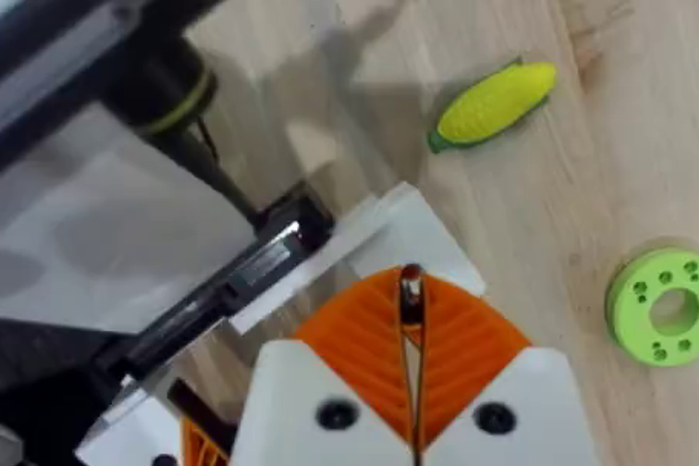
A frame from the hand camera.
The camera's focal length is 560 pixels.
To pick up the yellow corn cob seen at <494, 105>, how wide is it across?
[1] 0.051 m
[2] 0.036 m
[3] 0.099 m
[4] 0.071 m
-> 2
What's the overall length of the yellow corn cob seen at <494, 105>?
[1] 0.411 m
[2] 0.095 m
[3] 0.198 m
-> 2
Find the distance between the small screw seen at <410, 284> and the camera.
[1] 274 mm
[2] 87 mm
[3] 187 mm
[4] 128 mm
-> 3
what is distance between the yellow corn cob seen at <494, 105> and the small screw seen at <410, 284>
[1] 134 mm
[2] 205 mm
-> 2
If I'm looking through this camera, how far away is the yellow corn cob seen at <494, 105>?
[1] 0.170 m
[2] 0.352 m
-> 2
